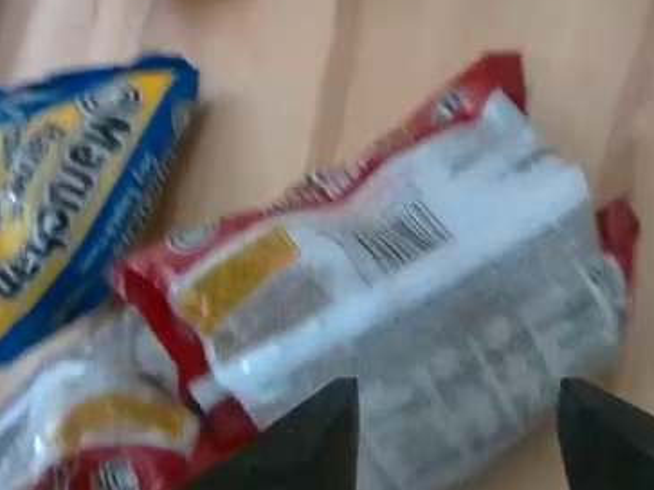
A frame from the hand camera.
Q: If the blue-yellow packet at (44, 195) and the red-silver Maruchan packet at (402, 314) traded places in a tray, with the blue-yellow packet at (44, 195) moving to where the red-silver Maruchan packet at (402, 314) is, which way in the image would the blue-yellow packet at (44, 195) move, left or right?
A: Right.
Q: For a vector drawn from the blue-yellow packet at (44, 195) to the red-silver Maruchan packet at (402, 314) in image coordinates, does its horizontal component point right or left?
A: Right.
